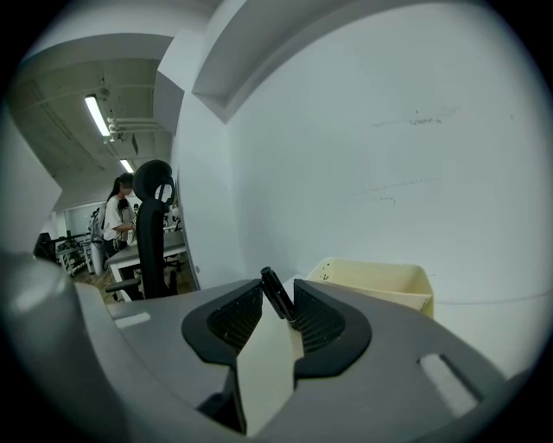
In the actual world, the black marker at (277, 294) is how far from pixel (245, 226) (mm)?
393
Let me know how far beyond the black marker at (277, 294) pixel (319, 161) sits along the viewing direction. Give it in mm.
142
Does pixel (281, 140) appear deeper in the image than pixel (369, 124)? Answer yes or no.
Yes
